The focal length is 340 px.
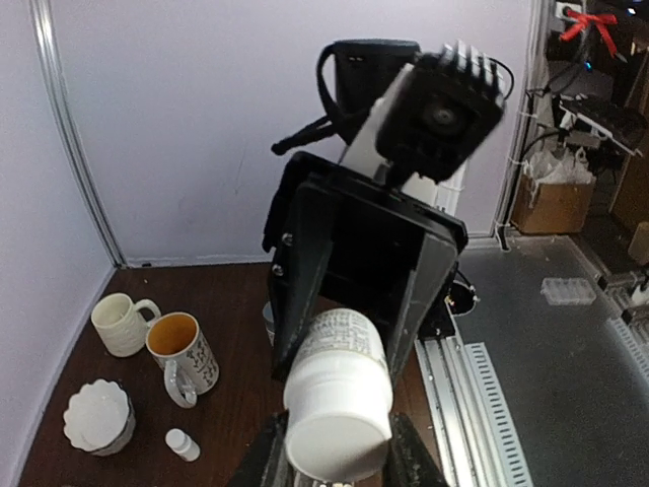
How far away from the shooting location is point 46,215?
547mm

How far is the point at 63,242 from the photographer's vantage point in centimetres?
60.2

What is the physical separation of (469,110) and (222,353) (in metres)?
0.577

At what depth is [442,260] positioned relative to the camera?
145mm

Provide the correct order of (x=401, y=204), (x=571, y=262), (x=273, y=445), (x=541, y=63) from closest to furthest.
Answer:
(x=273, y=445), (x=401, y=204), (x=541, y=63), (x=571, y=262)

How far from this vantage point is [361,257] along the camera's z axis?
6.69 inches

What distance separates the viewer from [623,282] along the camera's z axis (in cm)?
64.0

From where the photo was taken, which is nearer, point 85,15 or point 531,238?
point 85,15

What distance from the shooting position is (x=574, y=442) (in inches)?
15.33

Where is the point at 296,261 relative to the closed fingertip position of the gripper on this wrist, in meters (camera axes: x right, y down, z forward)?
(-0.015, -0.050, 0.037)

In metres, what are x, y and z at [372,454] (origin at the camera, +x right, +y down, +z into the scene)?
(0.010, 0.051, 0.076)

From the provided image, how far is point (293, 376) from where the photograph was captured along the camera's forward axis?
3.81 inches

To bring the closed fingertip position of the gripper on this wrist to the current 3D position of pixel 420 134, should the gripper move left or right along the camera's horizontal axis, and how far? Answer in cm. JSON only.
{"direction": "right", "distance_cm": 3.1}

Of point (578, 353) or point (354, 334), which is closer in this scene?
point (354, 334)

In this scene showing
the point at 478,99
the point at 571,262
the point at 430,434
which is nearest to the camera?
the point at 478,99

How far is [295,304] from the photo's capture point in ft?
0.401

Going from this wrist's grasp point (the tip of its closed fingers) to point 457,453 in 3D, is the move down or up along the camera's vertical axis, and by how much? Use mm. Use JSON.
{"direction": "down", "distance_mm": 234}

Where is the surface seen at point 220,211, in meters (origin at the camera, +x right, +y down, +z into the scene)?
(-0.266, -0.099, 0.766)

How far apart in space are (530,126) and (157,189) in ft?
2.805

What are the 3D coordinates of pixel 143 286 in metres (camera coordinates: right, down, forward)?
(-0.448, 0.077, 0.717)

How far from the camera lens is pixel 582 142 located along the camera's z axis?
0.646 meters

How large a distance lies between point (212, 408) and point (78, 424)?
24.6 cm

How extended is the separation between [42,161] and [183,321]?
0.489 metres

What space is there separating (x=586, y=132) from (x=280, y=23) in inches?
28.10

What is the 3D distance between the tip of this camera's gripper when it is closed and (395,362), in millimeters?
38

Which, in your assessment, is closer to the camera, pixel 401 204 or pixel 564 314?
pixel 401 204

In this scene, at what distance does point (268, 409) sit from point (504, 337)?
0.438 metres
